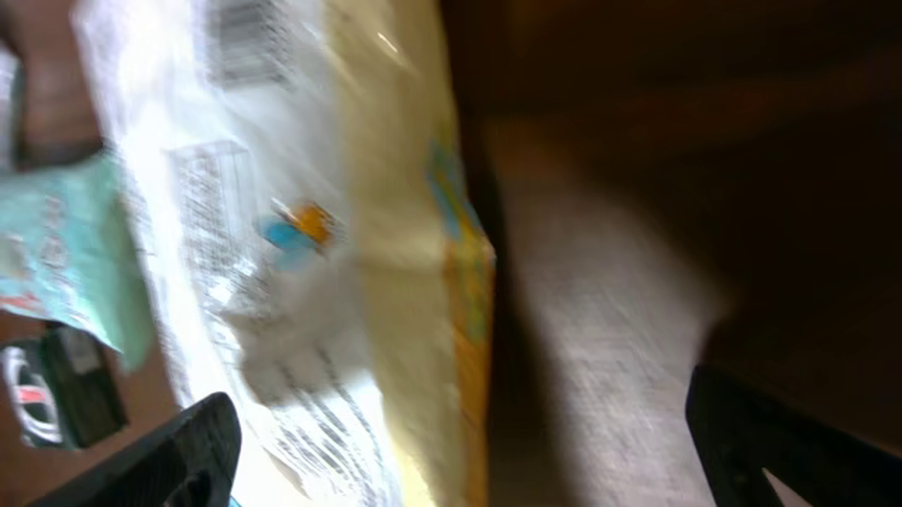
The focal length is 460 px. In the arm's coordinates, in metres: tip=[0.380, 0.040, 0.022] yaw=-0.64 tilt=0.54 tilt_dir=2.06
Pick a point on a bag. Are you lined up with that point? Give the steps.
Bag: at (274, 99)
Going straight down, the gripper lands at: (449, 415)
Gap right in the image: about -0.040 m
Gap up in the image: about 0.065 m
Image right, in the arm's axes = (cos(yaw), sin(yaw)) = (cos(-0.64), sin(-0.64)) = (0.802, -0.597)
Image up, in the arm's axes = (-sin(yaw), cos(yaw)) = (0.597, 0.802)
Move = gap right * image right + gap up * image up = -0.040 * (0.802, -0.597) + 0.065 * (0.597, 0.802) = (0.007, 0.076) m
Goal = tip + move = (0.380, 0.040) + (0.007, 0.076) = (0.387, 0.116) m
Distance to move = sqrt(0.007^2 + 0.076^2) = 0.076 m
Lined up (within 0.02 m)? 0.076 >= 0.02, so no
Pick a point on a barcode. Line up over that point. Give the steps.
Barcode: at (248, 47)
Going straight down, the gripper lands at: (449, 415)
Gap right in the image: about -0.045 m
Gap up in the image: about 0.076 m
Image right, in the arm's axes = (cos(yaw), sin(yaw)) = (cos(-0.64), sin(-0.64)) = (0.802, -0.597)
Image up, in the arm's axes = (-sin(yaw), cos(yaw)) = (0.597, 0.802)
Move = gap right * image right + gap up * image up = -0.045 * (0.802, -0.597) + 0.076 * (0.597, 0.802) = (0.009, 0.088) m
Goal = tip + move = (0.380, 0.040) + (0.009, 0.088) = (0.389, 0.128) m
Distance to move = sqrt(0.009^2 + 0.088^2) = 0.088 m
Already lined up (within 0.02 m)? 0.088 >= 0.02, so no
